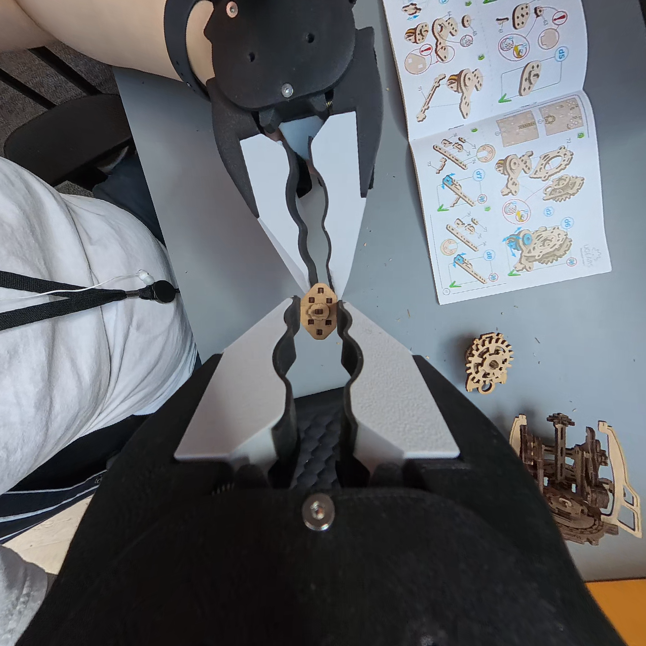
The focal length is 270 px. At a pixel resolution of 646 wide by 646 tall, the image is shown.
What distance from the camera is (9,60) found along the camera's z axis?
1.090 m

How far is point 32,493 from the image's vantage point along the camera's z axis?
0.398 metres

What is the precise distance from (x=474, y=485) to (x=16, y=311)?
36.4 cm

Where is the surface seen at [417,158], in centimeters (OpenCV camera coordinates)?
(8.5, -14.7, 24.4)

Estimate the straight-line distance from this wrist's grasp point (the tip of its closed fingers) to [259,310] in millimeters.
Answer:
146

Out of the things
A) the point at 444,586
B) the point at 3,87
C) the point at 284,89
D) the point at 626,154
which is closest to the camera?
the point at 444,586

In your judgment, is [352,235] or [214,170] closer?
[352,235]

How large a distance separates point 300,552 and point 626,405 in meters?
0.334

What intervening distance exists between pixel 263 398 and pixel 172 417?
0.95 inches

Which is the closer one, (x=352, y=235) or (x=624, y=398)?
(x=352, y=235)

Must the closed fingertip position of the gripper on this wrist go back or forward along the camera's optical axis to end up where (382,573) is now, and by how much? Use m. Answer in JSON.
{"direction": "back", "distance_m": 0.110}

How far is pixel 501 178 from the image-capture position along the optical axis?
0.236 meters

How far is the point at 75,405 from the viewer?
0.963ft

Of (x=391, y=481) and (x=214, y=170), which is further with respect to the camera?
(x=214, y=170)

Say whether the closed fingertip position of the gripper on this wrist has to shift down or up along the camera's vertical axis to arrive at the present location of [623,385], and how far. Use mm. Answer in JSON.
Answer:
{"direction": "down", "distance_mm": 68}

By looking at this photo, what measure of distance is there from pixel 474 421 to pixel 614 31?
36.0cm

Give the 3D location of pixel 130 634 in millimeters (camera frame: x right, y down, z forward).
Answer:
(-27, 43, 38)

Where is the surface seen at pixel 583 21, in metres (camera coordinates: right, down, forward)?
(0.205, -0.237, 0.213)

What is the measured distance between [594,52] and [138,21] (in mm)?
365

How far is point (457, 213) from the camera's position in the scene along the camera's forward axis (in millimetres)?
244

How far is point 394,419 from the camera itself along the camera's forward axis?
0.072 m

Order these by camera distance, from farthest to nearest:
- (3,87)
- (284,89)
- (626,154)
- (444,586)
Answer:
1. (3,87)
2. (626,154)
3. (284,89)
4. (444,586)

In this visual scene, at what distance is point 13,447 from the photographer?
9.56 inches

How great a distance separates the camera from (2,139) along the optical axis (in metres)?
1.120

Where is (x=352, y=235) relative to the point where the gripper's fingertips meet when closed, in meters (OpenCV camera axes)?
(0.019, -0.037, 0.003)

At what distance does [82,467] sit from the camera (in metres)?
0.480

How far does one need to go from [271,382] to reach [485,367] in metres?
0.213
